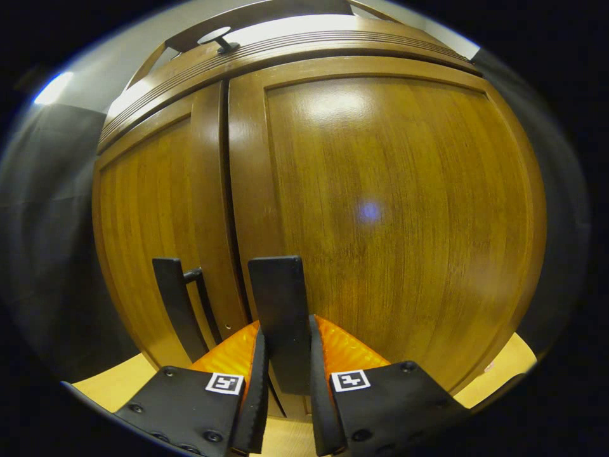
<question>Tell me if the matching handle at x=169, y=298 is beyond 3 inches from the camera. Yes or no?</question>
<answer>yes</answer>
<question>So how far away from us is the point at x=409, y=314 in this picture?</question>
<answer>roughly 5 inches</answer>
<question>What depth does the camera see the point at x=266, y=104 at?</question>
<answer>roughly 5 inches</answer>
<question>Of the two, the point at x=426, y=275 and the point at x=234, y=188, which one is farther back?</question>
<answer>the point at x=234, y=188</answer>
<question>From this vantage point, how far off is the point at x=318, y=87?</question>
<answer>roughly 5 inches</answer>
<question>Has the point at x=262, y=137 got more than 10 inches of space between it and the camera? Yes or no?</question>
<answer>no</answer>
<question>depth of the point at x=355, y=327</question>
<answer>roughly 5 inches</answer>
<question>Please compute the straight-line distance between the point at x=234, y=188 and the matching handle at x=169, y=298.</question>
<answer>roughly 4 inches</answer>
